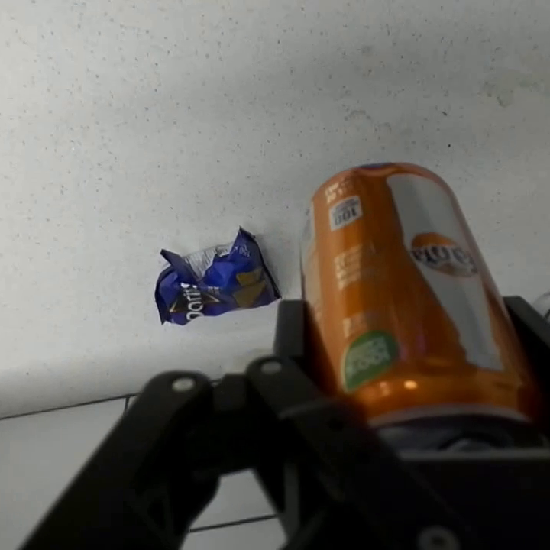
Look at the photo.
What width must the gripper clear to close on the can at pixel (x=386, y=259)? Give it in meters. 0.050 m
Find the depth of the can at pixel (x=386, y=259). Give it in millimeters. 144 mm
